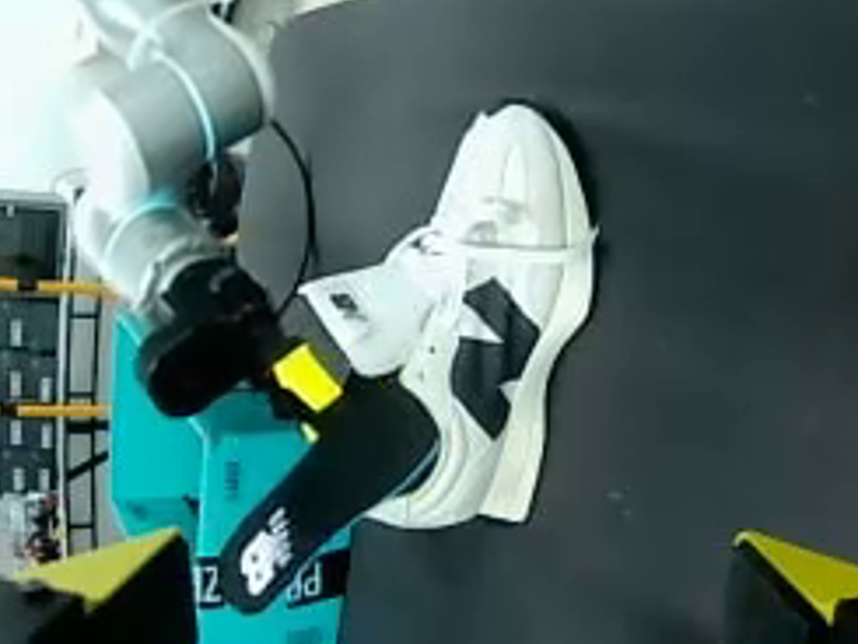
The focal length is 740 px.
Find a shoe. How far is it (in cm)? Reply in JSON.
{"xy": [478, 302], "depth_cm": 44.6}
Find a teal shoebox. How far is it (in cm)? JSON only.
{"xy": [159, 446], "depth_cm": 95.1}
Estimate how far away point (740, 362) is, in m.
0.374
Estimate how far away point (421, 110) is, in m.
0.624
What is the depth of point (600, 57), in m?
0.464
